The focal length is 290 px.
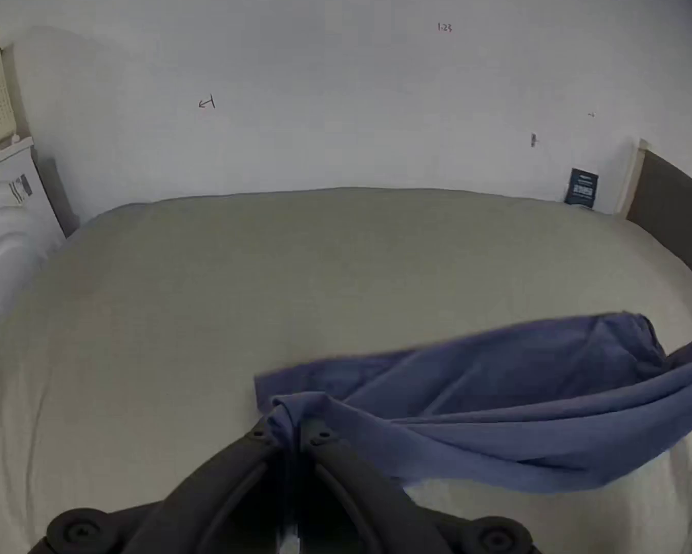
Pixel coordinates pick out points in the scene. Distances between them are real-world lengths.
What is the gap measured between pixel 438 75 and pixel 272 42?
435 mm

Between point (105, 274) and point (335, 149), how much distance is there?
0.644 m

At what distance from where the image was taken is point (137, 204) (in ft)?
2.376

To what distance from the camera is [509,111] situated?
2.336 feet

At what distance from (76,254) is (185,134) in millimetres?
442

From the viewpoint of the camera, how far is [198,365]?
0.981ft

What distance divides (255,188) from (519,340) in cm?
75.2

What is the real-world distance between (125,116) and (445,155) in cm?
94.1

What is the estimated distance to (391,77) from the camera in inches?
25.60

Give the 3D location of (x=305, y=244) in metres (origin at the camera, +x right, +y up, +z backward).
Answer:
(-0.073, 0.059, -0.524)

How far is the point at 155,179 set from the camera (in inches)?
28.68

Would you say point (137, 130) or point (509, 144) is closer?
point (137, 130)

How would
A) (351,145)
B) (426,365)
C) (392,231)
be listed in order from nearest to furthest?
(426,365) → (392,231) → (351,145)

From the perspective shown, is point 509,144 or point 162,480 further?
point 509,144

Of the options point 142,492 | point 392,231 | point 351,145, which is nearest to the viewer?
point 142,492

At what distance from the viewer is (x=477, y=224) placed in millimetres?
624

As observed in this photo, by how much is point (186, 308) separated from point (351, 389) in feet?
0.862

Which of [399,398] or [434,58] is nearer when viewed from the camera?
[399,398]

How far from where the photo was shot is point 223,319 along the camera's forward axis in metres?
0.363

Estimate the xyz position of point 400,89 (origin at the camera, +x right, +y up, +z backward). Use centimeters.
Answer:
(16.2, 49.4, -67.1)

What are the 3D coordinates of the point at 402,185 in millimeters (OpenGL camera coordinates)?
(172, 269, -836)

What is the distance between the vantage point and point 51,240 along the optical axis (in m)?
0.589

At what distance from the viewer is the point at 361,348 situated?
33.4 cm
